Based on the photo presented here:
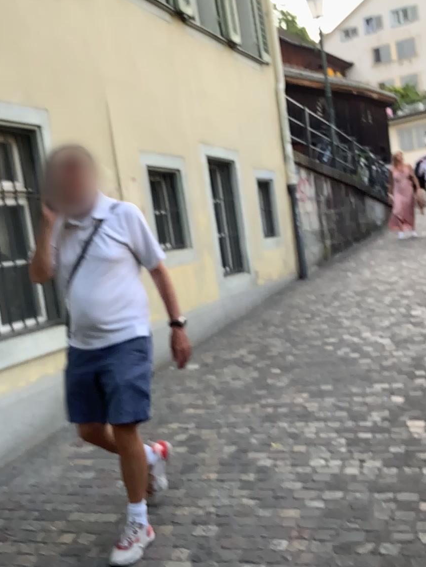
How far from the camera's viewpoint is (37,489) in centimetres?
417

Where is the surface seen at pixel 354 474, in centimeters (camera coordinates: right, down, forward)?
(69, 93, 388)

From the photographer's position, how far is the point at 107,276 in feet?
11.1

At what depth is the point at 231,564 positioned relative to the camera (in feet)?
10.3

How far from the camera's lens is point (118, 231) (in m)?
3.35

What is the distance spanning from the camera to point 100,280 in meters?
3.39

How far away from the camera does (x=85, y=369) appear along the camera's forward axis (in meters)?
3.39

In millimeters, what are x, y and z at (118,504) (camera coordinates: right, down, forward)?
(-454, 1069, 3871)

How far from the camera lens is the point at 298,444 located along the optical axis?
4.42 meters

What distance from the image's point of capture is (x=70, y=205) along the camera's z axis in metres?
3.40

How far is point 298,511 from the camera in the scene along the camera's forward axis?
11.6 ft
